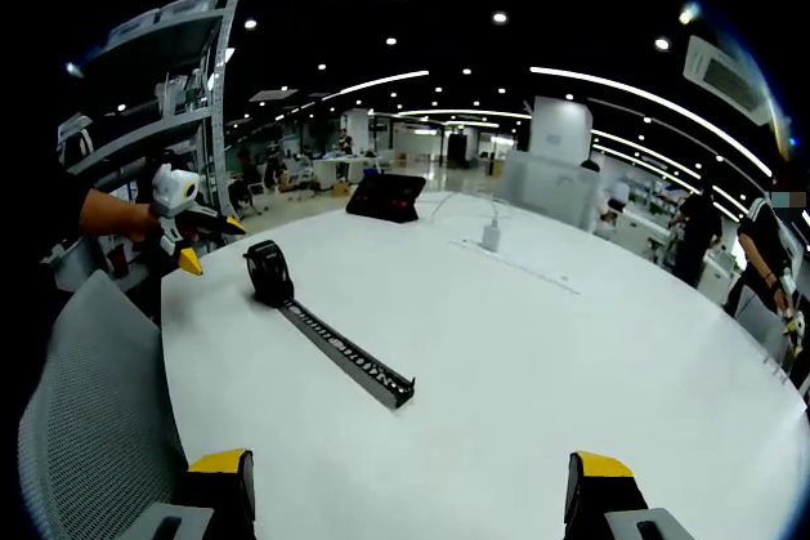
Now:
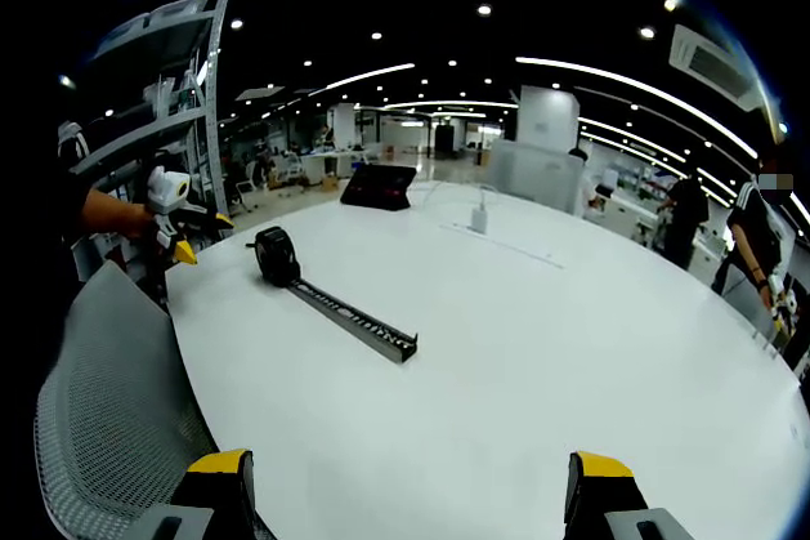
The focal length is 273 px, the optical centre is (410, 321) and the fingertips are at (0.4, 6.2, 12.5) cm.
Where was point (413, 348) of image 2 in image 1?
[410, 393]
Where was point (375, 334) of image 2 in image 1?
[368, 373]
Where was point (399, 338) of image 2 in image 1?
[395, 380]
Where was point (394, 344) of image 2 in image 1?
[388, 387]
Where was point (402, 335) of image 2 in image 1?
[398, 377]
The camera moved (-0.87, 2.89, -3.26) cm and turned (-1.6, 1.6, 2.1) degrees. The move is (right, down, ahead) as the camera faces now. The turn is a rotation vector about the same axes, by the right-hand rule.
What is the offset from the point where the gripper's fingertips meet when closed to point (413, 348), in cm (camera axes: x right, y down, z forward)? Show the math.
Match in image 1: (410, 393)
Lens distortion: small
Corrected for the turn = (410, 393) rotated by (1.6, -1.6, -2.1) degrees = (405, 385)
Parallax in y = 385 - 348 = 37 px
Pixels from centre = 385 - 321 = 64 px
Depth = (focal length · move down - pixels from centre · move ahead) / parallax = (273 · 2.89 - 64 · (-3.26)) / 37 = (788.97 - (-208.64)) / 37 = 997.61 / 37 = 27.0 cm
Right of the camera = (x - centre x) · depth / focal length = (413 - 410) · 27.0 / 273 = 0.3 cm
Down from the camera = (y - centre y) · depth / focal length = (348 - 321) · 27.0 / 273 = 2.7 cm
Offset = (right, down, depth) - fingertips = (0.3, 2.7, 27.0) - (0.4, 6.2, 12.5) = (-0.1, -3.5, 14.5) cm
Between the fingers? no
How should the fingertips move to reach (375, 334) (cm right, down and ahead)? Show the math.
Match in image 1: (368, 373)
Lens distortion: small
Corrected for the turn = (368, 373) rotated by (1.6, -1.6, -2.1) degrees = (362, 367)
Parallax in y = 367 - 334 = 33 px
Pixels from centre = 367 - 321 = 46 px
Depth = (focal length · move down - pixels from centre · move ahead) / parallax = (273 · 2.89 - 46 · (-3.26)) / 33 = (788.97 - (-149.96)) / 33 = 938.93 / 33 = 28.5 cm
Right of the camera = (x - centre x) · depth / focal length = (375 - 410) · 28.5 / 273 = -3.7 cm
Down from the camera = (y - centre y) · depth / focal length = (334 - 321) · 28.5 / 273 = 1.4 cm
Offset = (right, down, depth) - fingertips = (-3.7, 1.4, 28.5) - (0.4, 6.2, 12.5) = (-4.1, -4.8, 16.0) cm
Between the fingers? no
